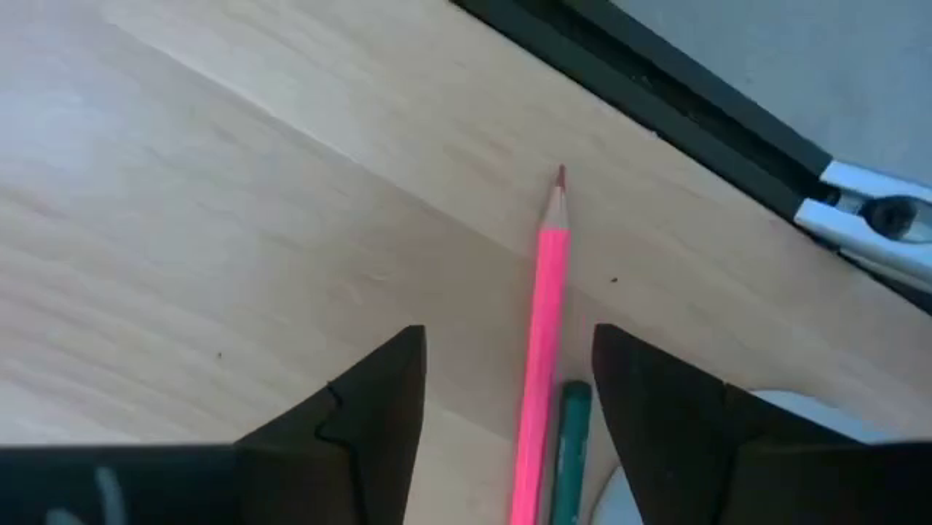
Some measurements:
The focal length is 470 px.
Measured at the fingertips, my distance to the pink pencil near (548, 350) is 2.2 centimeters.
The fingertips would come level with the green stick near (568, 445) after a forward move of 1.1 centimeters.
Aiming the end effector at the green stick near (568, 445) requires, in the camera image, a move down.
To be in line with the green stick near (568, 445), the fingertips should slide 1.8 centimeters right.
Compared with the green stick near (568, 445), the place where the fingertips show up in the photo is higher.
